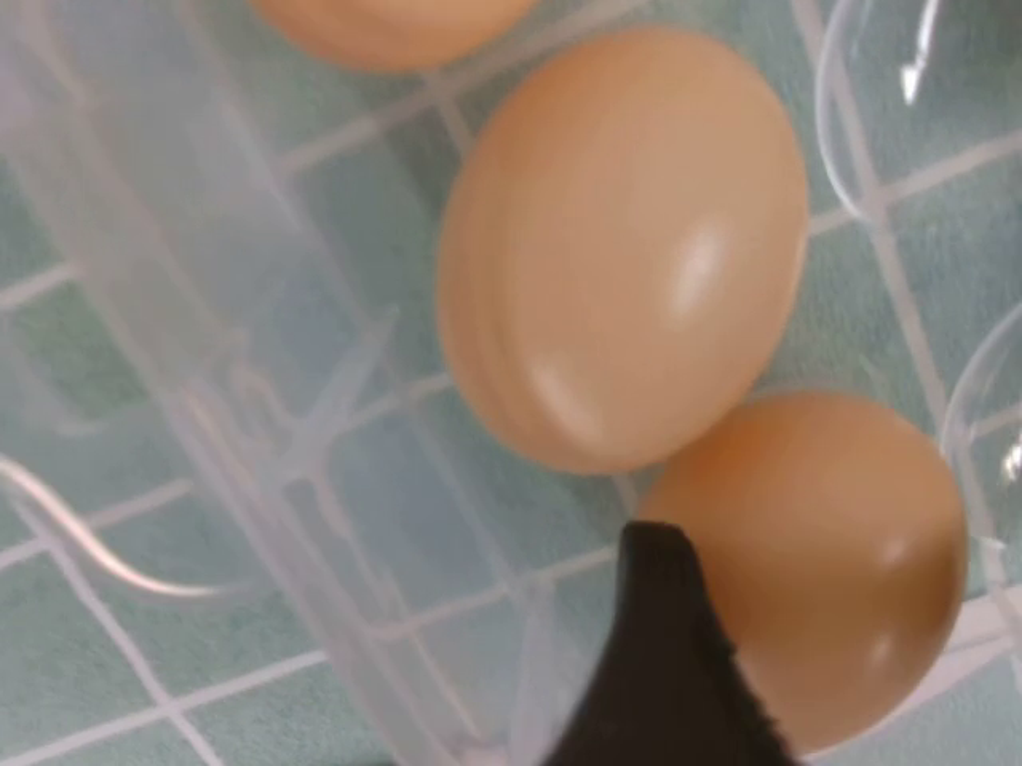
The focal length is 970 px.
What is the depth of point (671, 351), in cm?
10.0
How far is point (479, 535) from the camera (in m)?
0.16
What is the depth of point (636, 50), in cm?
9.7
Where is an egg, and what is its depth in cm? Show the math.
Location: (626, 219)
Edges: (549, 466), (694, 33)
Apparent span = √((694 − 549)² + (466 − 33)²) = 457 px
Actual span ≈ 4.8 cm
Distance = focal length × actual span ÷ apparent span = 970 × 4.8 ÷ 457 = 10.2 cm
